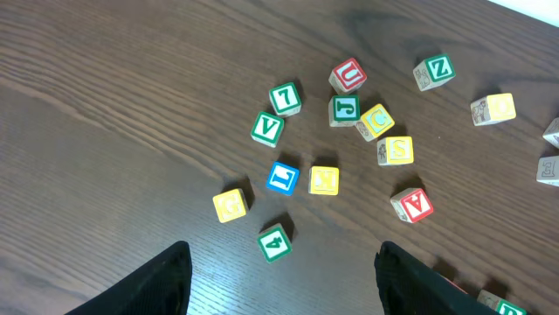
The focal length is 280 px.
* **depth reading for point (x=180, y=219) (cm):** 34
* **straight-line distance point (x=461, y=261) to point (x=213, y=70) (cm):** 38
* **real distance point (x=169, y=213) to point (x=400, y=41) (cm):** 36
* **estimated depth of point (x=306, y=34) (cm):** 36
* **point (x=169, y=213) z distance from camera (cm):** 34
* **point (x=354, y=146) range from camera (cm):** 35
* **viewer distance to point (x=461, y=261) (cm):** 33
* **point (x=213, y=70) depth (cm):** 36
